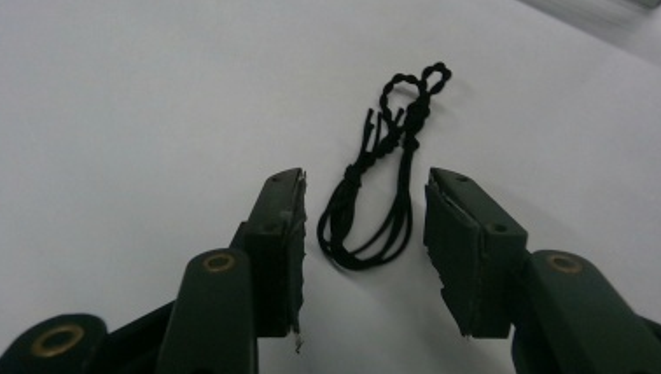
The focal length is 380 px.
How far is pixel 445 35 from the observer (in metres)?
0.143

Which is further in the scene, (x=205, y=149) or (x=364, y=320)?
(x=205, y=149)

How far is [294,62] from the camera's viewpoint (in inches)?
5.79

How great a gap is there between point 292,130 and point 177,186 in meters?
0.046

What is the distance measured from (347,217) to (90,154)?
10.2 centimetres

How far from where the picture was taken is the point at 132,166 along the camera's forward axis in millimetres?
140

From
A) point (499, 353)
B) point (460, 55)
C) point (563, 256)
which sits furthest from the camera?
point (460, 55)

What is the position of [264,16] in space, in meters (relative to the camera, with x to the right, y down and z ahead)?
(-0.027, -0.071, 0.157)

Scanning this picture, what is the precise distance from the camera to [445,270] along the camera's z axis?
3.40 inches

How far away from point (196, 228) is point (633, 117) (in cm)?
15.0

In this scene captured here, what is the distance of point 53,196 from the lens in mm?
140

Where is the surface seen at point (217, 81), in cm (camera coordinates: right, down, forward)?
(-4.4, -4.2, 14.8)

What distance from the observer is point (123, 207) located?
5.32 inches

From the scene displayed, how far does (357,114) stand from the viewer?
136 mm

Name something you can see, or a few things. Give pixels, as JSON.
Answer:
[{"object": "black cord", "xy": [382, 179]}]

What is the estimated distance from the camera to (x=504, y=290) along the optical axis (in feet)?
0.236

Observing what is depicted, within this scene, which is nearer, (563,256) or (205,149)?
(563,256)

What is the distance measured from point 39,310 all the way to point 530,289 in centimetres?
14.6
